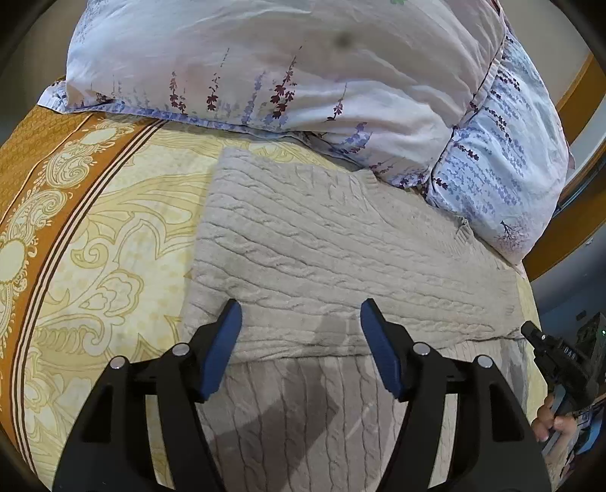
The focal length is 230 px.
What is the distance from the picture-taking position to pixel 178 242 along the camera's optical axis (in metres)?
0.13

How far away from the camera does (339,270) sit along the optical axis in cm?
16.0

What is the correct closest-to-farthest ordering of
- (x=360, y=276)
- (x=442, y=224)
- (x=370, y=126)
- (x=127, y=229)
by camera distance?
(x=127, y=229), (x=360, y=276), (x=370, y=126), (x=442, y=224)

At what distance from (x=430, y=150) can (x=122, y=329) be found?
0.34 m

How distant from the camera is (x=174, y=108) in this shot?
174 mm

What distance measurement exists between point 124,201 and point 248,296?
118 millimetres

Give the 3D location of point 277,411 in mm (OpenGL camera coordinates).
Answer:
(-13, -84, -97)

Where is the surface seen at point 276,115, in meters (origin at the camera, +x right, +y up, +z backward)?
(-0.024, 0.125, -0.195)

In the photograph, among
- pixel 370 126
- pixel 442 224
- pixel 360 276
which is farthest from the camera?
pixel 442 224

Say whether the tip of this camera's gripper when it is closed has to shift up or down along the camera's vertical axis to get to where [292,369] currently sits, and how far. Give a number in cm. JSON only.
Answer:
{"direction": "down", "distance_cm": 3.0}

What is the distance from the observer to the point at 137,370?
0.199 feet

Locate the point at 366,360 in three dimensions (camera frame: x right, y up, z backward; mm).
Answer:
(42, -74, -135)

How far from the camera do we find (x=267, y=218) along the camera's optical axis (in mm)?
147

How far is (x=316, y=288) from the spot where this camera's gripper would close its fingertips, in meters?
0.02

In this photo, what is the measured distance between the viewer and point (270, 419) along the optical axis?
0.09 meters

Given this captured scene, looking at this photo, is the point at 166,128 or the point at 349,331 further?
the point at 166,128

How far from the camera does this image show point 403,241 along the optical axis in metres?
0.22

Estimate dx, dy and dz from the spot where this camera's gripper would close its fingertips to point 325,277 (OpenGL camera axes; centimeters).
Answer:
(1.5, 1.5, -2.0)

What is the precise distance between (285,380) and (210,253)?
0.08 metres

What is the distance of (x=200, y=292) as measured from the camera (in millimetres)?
108

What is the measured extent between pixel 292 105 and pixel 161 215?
14.9 centimetres

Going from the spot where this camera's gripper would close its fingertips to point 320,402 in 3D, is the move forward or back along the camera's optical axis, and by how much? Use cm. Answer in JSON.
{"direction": "back", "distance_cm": 2.2}

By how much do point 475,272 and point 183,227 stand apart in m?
0.35

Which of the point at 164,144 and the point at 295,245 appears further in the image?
the point at 164,144

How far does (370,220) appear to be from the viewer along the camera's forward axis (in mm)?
209

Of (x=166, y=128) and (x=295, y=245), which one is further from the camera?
(x=166, y=128)

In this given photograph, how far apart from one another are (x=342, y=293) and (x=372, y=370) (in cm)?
5.7
